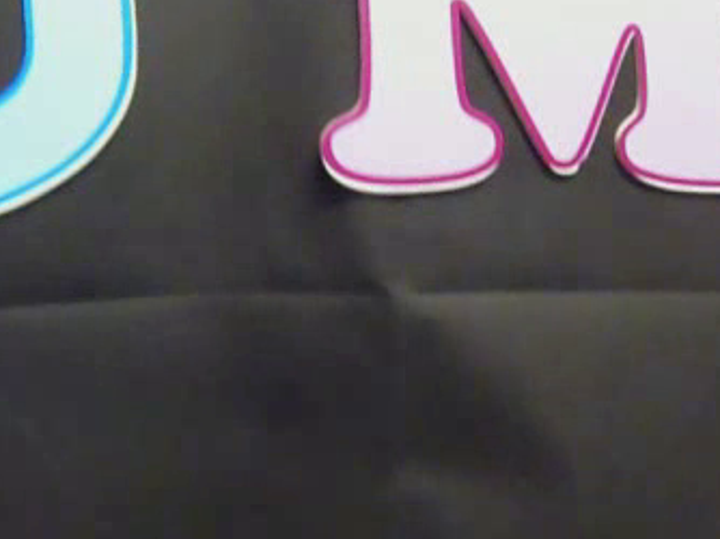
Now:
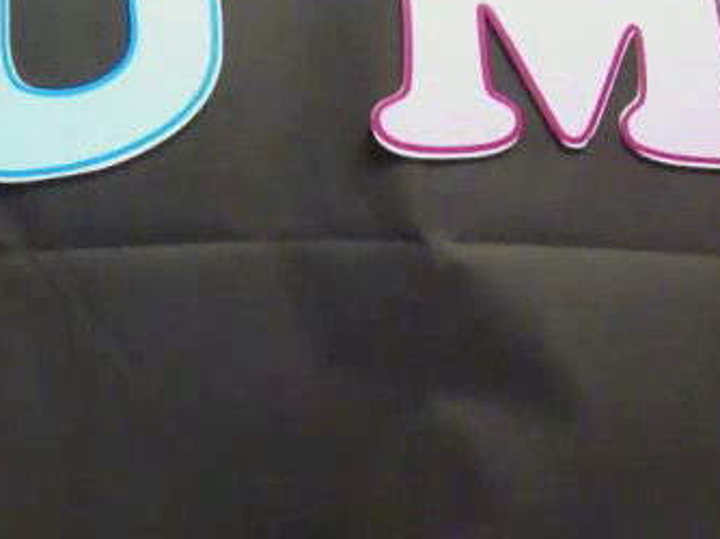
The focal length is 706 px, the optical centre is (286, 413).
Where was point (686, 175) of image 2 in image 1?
[686, 201]
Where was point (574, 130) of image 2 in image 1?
[564, 151]
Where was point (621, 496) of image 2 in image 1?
out of view
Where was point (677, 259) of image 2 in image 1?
[675, 298]
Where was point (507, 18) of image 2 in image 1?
[485, 15]
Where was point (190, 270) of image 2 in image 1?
[108, 332]
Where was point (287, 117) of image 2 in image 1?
[219, 143]
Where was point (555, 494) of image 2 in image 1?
out of view
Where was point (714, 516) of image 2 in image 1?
out of view
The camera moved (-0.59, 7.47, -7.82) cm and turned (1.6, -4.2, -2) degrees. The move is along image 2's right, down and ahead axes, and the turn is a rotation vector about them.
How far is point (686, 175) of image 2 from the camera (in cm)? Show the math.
Same point in image 1: (686, 201)
Lens distortion: too large to triangulate
Estimated depth: about 49.5 cm
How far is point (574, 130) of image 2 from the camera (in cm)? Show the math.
Same point in image 1: (564, 151)
Lens distortion: too large to triangulate
Estimated depth: about 48.6 cm
